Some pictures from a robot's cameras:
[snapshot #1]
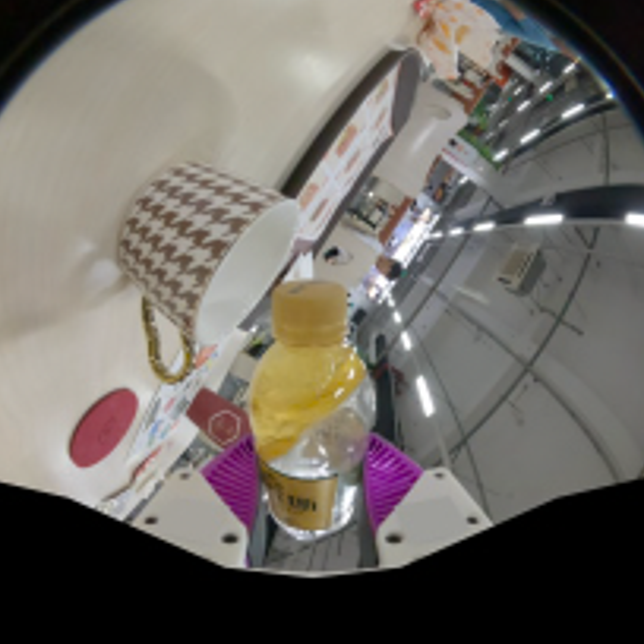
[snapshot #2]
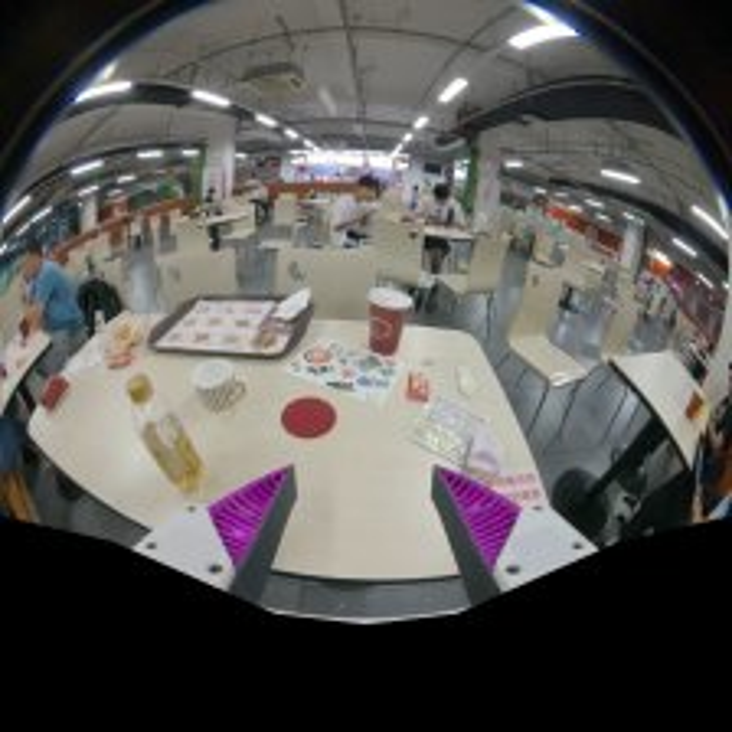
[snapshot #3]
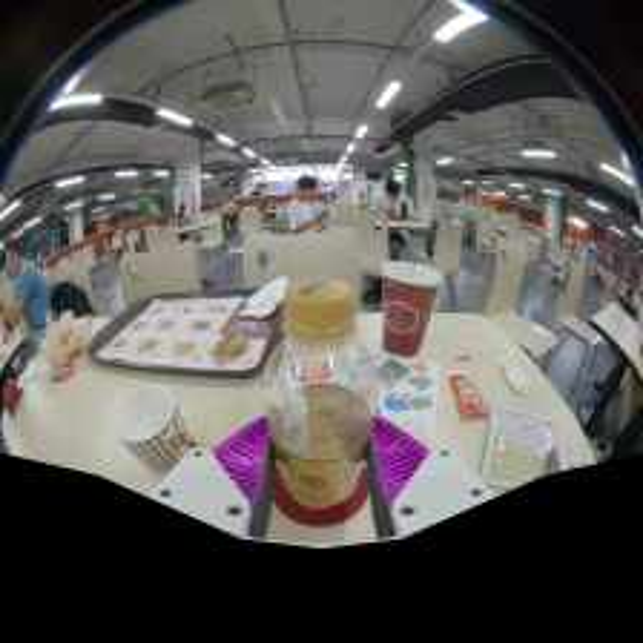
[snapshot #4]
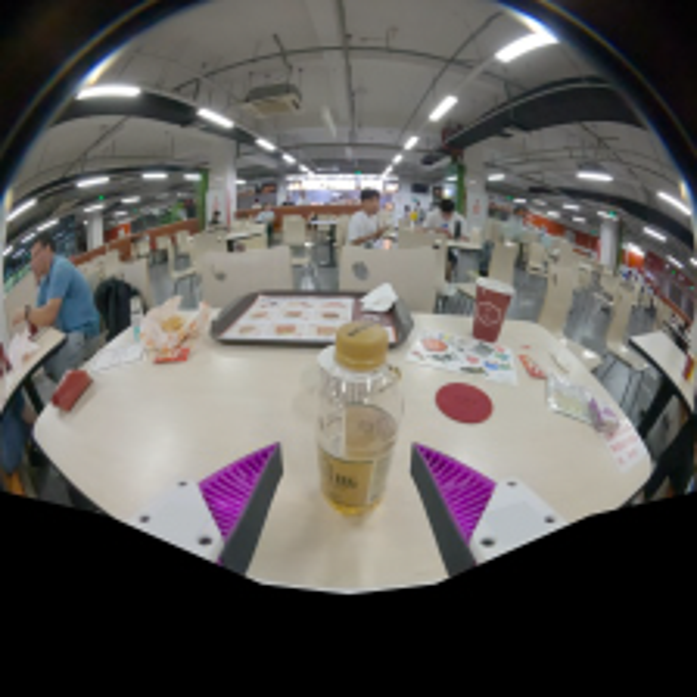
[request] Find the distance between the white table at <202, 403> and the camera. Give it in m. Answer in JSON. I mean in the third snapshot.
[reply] {"value_m": 0.27}
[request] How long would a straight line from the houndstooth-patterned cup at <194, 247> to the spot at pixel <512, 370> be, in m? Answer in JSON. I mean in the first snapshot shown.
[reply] {"value_m": 4.34}
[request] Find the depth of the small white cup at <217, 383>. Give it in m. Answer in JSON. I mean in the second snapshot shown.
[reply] {"value_m": 0.42}
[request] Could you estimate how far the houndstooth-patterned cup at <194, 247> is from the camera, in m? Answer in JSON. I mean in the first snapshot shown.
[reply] {"value_m": 0.09}
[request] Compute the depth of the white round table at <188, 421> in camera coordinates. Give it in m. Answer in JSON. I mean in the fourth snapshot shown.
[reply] {"value_m": 0.31}
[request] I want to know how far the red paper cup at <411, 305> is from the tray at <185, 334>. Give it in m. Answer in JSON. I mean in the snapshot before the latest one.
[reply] {"value_m": 0.38}
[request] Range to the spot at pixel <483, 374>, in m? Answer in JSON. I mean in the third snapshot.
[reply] {"value_m": 0.31}
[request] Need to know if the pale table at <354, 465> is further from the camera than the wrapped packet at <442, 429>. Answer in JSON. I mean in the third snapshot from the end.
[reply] {"value": false}
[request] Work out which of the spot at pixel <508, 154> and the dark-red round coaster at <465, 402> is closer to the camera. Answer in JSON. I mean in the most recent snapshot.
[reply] {"value": "dark-red round coaster at <465, 402>"}
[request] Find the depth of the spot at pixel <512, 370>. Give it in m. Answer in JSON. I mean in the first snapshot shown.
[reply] {"value_m": 3.28}
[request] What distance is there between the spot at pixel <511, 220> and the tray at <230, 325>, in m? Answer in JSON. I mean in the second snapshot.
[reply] {"value_m": 6.85}
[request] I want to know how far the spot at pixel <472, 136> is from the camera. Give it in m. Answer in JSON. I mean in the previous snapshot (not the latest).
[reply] {"value_m": 3.97}
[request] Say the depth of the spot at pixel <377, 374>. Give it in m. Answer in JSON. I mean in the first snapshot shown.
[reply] {"value_m": 6.86}
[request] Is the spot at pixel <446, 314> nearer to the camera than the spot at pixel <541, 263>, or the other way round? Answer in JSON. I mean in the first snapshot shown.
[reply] {"value": "spot at pixel <541, 263>"}
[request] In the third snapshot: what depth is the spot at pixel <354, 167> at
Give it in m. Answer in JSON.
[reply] {"value_m": 6.90}
